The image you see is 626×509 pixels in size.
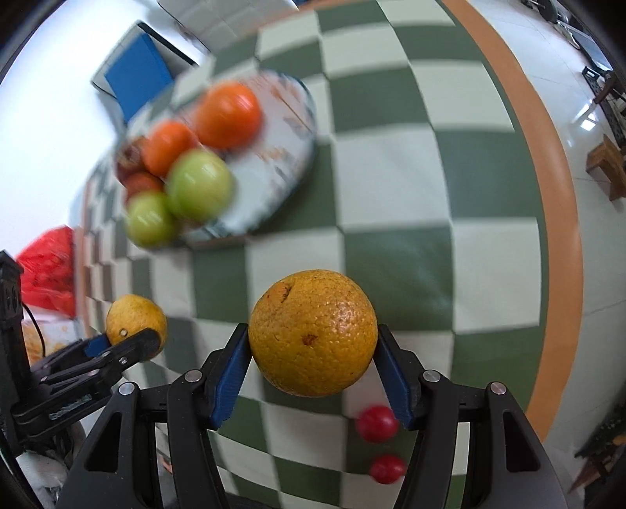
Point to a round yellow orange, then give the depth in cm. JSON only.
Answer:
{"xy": [313, 332], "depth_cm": 8.5}

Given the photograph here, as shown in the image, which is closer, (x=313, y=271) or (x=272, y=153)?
(x=313, y=271)

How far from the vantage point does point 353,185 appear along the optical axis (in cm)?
17.2

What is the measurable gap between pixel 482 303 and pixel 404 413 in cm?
11.8

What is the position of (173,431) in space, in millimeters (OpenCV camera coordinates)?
(-36, 44, 45)

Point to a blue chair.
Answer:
[135,78]

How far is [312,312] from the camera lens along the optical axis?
8.8cm

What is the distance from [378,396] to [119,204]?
0.48 metres

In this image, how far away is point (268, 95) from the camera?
182mm

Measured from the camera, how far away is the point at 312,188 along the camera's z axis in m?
0.18

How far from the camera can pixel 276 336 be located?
0.09 meters

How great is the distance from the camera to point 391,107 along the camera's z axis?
158 mm

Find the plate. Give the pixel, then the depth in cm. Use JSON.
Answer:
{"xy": [282, 172], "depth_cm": 17.9}

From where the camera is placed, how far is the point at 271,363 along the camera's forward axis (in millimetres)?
90

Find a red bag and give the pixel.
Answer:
(51, 266)

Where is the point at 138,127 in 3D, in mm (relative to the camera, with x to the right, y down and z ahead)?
(-332, -267, 317)

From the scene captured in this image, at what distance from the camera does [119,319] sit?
14.0cm

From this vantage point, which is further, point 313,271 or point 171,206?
point 171,206

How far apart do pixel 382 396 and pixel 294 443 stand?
108 mm

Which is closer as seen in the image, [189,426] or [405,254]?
[189,426]

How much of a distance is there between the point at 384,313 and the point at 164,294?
9.87 inches
